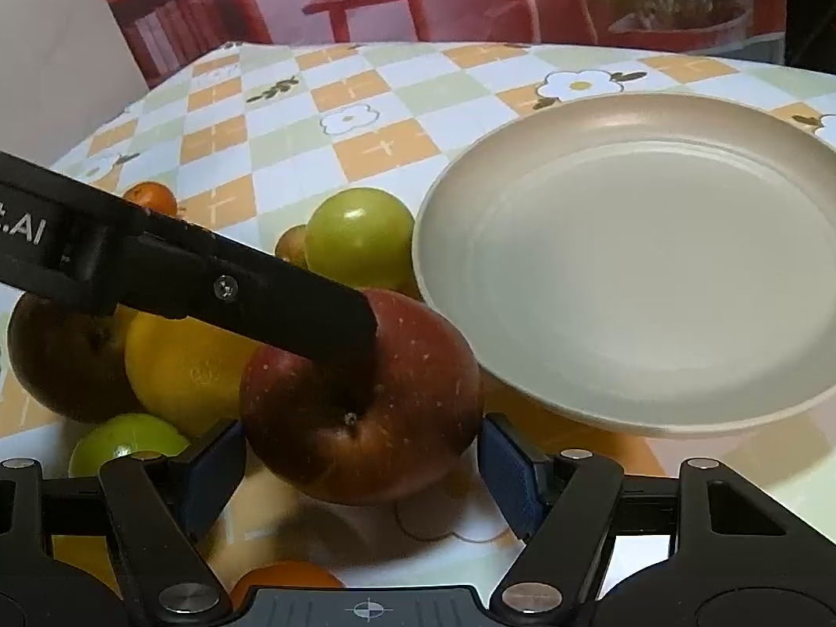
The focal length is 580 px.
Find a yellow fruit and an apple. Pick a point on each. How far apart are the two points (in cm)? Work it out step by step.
Yellow fruit: at (182, 366), depth ≈ 18.3 cm
Apple: at (351, 437), depth ≈ 12.7 cm
Gap in the image plane ≈ 5.7 cm
Depth gap = 18.3 − 12.7 = 5.6 cm
Straight-line distance = √(gap in the image plane² + depth gap²) = √(5.7² + 5.6²) = 8.0 cm
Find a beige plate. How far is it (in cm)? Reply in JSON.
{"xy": [659, 264], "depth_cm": 20.5}
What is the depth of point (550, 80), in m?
0.350
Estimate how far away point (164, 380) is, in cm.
18.4
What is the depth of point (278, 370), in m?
0.134
